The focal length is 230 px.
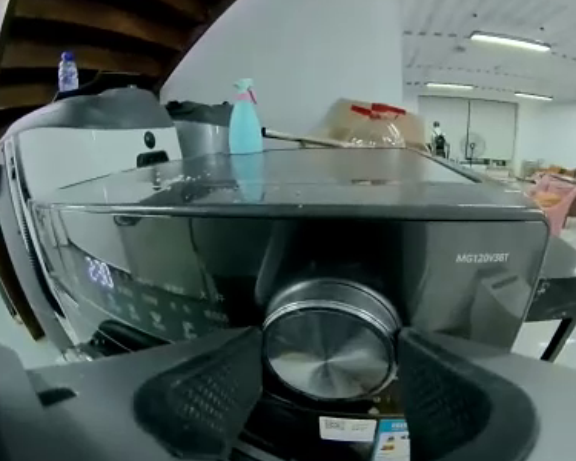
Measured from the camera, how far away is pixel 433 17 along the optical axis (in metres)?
1.985

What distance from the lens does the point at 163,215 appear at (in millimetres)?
119

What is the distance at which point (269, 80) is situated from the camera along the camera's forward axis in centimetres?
141.8

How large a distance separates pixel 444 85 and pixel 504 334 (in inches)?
235.24

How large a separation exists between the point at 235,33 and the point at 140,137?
127.7 cm

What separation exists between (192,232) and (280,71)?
164.3 centimetres

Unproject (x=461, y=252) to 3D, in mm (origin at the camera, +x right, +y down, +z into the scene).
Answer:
(71, 10, 79)

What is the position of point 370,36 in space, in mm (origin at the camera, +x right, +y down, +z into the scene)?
(500, -1295, 1191)

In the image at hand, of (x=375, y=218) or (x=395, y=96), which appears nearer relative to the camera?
(x=375, y=218)

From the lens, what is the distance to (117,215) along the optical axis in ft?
0.438

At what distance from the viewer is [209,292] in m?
0.122

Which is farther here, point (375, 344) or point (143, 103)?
point (143, 103)

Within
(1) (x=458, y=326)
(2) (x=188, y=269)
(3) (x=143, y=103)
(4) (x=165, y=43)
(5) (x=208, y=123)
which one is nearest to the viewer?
(1) (x=458, y=326)

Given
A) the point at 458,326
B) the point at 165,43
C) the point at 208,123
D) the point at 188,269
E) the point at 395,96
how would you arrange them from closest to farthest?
1. the point at 458,326
2. the point at 188,269
3. the point at 208,123
4. the point at 165,43
5. the point at 395,96

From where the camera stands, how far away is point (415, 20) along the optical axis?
2171 millimetres

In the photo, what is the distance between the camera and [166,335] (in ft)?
0.490

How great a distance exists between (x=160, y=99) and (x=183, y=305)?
84.78 inches

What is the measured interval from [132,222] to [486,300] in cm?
19.1

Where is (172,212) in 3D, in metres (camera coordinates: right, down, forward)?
(-0.059, -0.009, 0.117)

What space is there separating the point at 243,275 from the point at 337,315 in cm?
4.7

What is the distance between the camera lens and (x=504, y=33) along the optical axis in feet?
5.604

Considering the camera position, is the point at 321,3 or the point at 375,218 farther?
the point at 321,3

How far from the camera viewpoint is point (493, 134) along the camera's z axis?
403.0 centimetres
